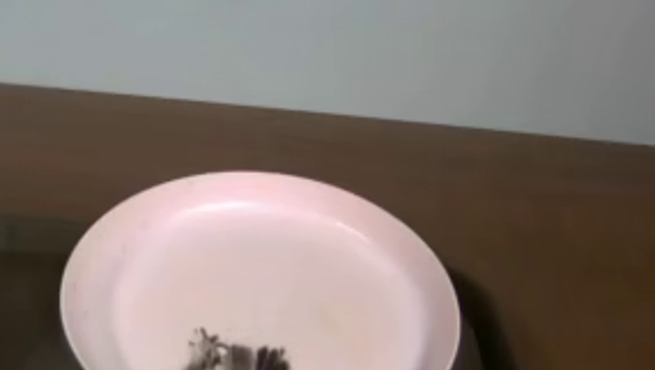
- In this picture, how far from the camera is the spot at pixel (527,240) (mm)? Return JSON.
- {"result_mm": 490}
- Estimate the real-world distance between the spot at pixel (371,341) and the spot at pixel (345,182). [mm] Return JSON.
- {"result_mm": 179}
- checking depth order, the spot at pixel (214,198) or the spot at pixel (589,230) nearer the camera? Return JSON.
- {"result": "spot at pixel (214,198)"}
- Tell me how far it is between the spot at pixel (527,240) and the spot at pixel (589,230). [mm] Return JSON.
- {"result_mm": 46}
- the camera and the spot at pixel (345,182) less than 310 mm apart? Return JSON.
- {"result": false}
- Please determine how far apart the spot at pixel (646,302) and the spot at pixel (214,198) are. [mm] Return JSON.
- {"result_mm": 245}
- distance camera the spot at pixel (646,302)
[mm] Return JSON.
- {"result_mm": 445}
